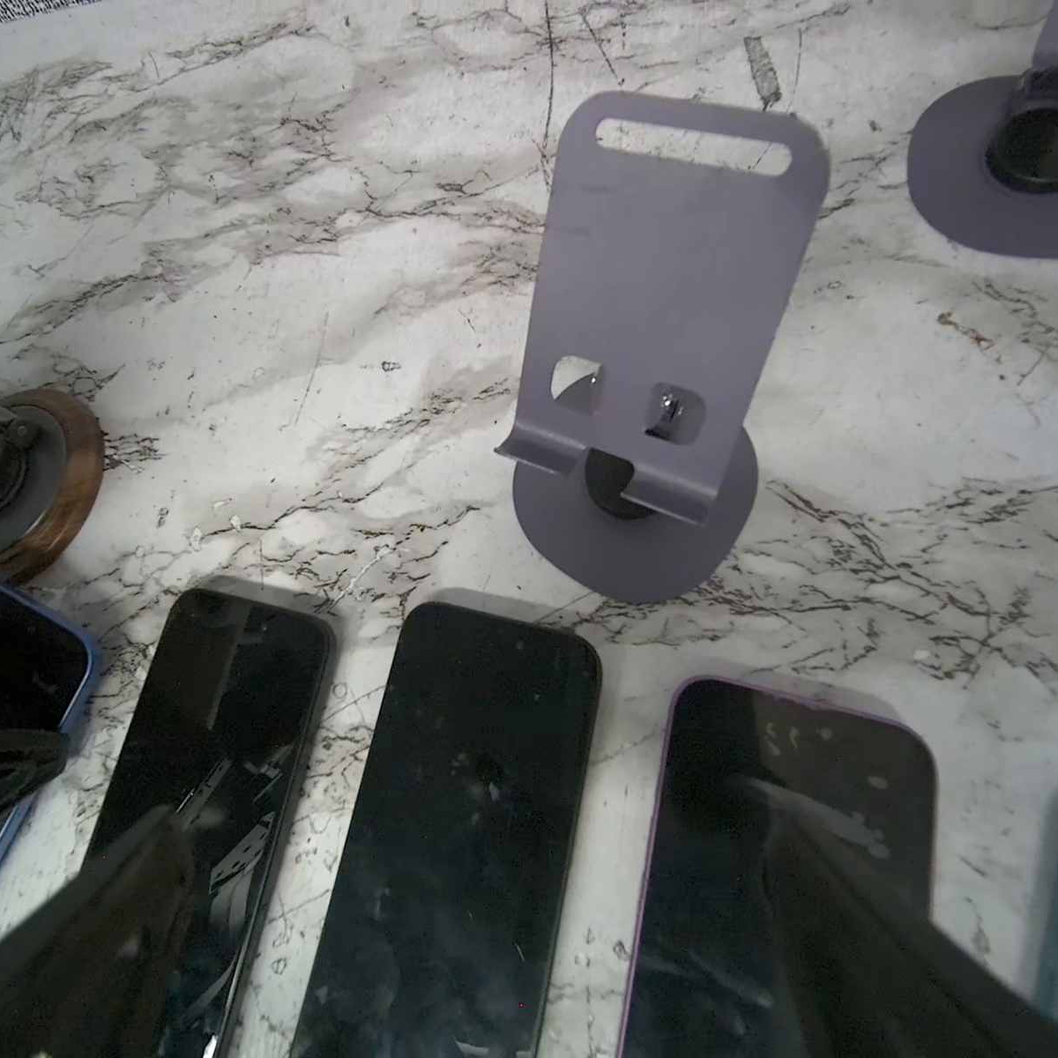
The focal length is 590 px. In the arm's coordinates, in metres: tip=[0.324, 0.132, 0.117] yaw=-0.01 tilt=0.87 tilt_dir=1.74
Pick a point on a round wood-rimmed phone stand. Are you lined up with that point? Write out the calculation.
Round wood-rimmed phone stand: at (10, 498)
Spot straight below the gripper: (552, 818)
Gap right in the image ~ -0.240 m
Gap up in the image ~ 0.117 m
Image right, in the arm's axes = (cos(yaw), sin(yaw)) = (cos(-0.01), sin(-0.01)) = (1.000, -0.010)
Image up, in the arm's axes = (-sin(yaw), cos(yaw)) = (0.010, 1.000)
Move = gap right * image right + gap up * image up = -0.240 * (1.000, -0.010) + 0.117 * (0.010, 1.000) = (-0.239, 0.119) m
Target = tip + move = (0.324, 0.132) + (-0.239, 0.119) = (0.085, 0.251) m
Distance to move = sqrt((-0.239)**2 + 0.119**2) = 0.267 m
Lined up (within 0.02 m)? 0.267 >= 0.02, so no
